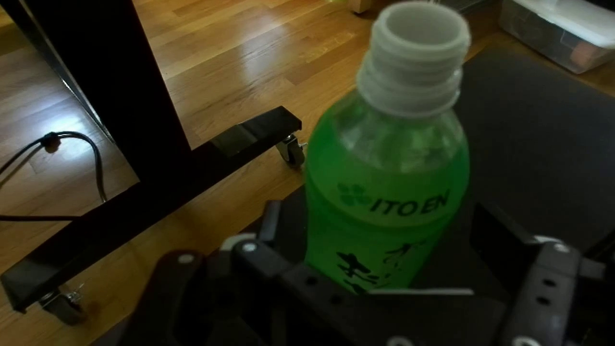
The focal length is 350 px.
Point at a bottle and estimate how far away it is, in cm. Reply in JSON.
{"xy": [387, 162], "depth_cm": 11.8}
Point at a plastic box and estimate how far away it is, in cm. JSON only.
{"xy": [579, 54], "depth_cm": 115.3}
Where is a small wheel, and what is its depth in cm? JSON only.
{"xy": [67, 310], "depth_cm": 62.4}
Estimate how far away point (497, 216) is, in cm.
14.0
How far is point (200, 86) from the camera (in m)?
1.108
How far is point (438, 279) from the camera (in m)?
0.267
